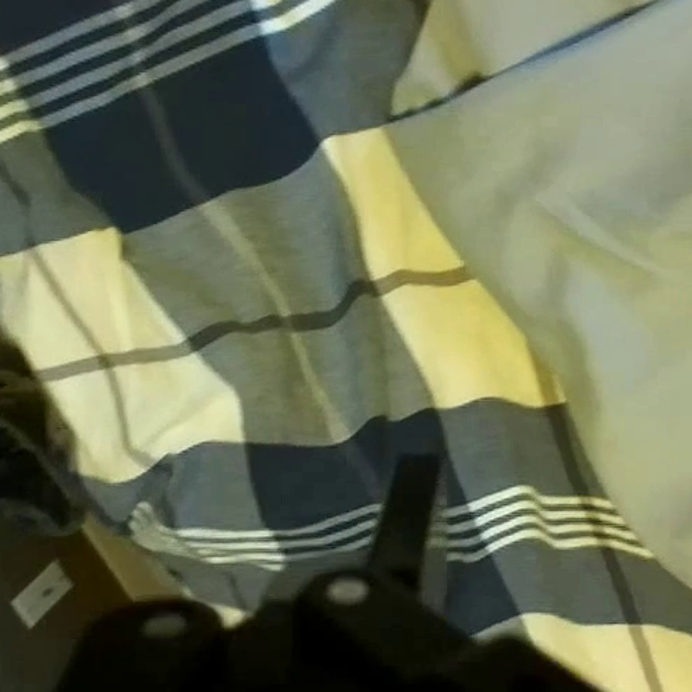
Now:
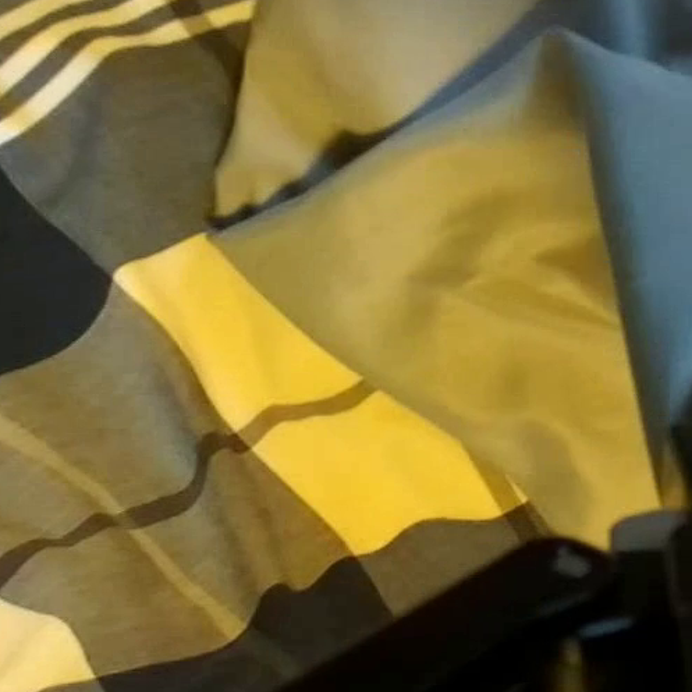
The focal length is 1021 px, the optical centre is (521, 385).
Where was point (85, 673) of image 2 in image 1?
[238, 436]
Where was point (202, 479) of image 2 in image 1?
[345, 309]
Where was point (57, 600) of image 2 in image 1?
[236, 375]
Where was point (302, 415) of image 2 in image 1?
[421, 282]
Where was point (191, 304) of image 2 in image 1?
[365, 177]
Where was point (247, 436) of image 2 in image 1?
[381, 286]
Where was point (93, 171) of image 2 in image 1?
[324, 64]
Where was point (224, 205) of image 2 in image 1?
[396, 107]
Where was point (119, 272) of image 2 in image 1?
[326, 140]
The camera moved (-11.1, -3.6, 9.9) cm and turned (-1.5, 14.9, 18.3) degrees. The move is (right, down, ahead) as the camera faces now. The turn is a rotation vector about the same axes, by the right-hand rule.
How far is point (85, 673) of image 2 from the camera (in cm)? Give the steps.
Match in image 1: (238, 436)
Lens distortion: small
Corrected for the turn = (238, 436) rotated by (1.5, -14.9, -18.3) degrees = (-41, 555)
Disparity in x = -41 - 85 = -126 px
Pixels from centre = -41 - 521 = -562 px
Depth = (focal length * move right - pixels from centre * move ahead) / disparity = (1021 * (-11.1) - (-562) * 9.9) / (-126) = (-11333.1 - (-5563.8)) / (-126) = -5769.3 / (-126) = 45.8 cm
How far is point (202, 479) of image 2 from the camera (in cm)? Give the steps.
Match in image 1: (345, 309)
Lens distortion: small
Corrected for the turn = (345, 309) rotated by (1.5, -14.9, -18.3) degrees = (34, 384)
Disparity in x = 34 - 202 = -168 px
Pixels from centre = 34 - 521 = -487 px
Depth = (focal length * move right - pixels from centre * move ahead) / disparity = (1021 * (-11.1) - (-487) * 9.9) / (-168) = (-11333.1 - (-4821.3)) / (-168) = -6511.8 / (-168) = 38.8 cm
